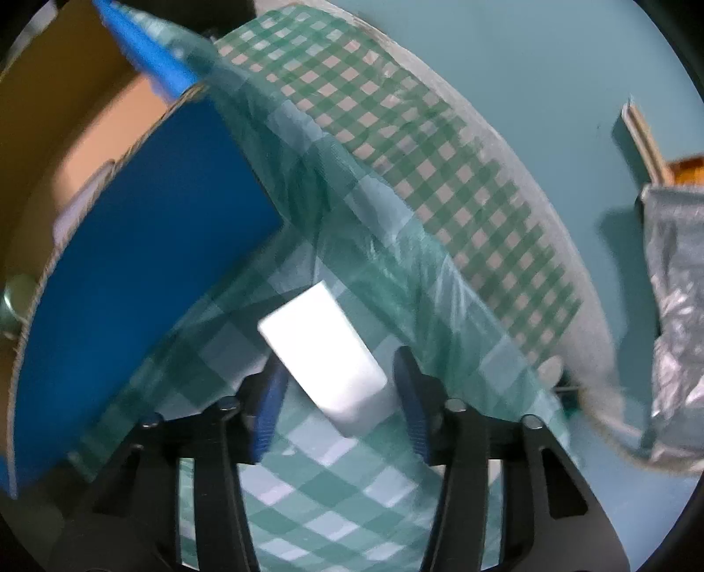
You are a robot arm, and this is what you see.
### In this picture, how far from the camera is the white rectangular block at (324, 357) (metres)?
0.095 metres

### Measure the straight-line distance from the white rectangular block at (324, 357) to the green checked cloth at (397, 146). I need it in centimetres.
48.2 centimetres

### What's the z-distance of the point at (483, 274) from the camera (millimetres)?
511 millimetres

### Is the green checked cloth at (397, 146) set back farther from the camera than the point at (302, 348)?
yes

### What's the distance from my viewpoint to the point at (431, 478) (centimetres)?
15.1 centimetres

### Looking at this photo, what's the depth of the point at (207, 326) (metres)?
0.137 metres

